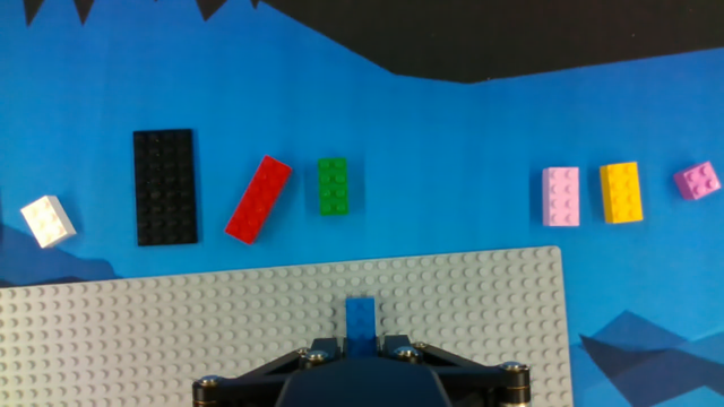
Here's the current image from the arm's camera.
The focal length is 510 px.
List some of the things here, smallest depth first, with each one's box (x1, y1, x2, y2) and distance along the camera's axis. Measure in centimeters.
white lego brick: [21, 196, 76, 249], 27.6 cm
red lego brick: [225, 156, 292, 244], 28.1 cm
light pink lego brick: [543, 167, 579, 226], 28.3 cm
green lego brick: [318, 158, 348, 216], 28.3 cm
yellow lego brick: [601, 162, 644, 224], 28.3 cm
light pink lego brick: [674, 162, 721, 200], 28.4 cm
black lego brick: [133, 130, 198, 246], 28.6 cm
gray lego baseplate: [0, 246, 572, 407], 28.7 cm

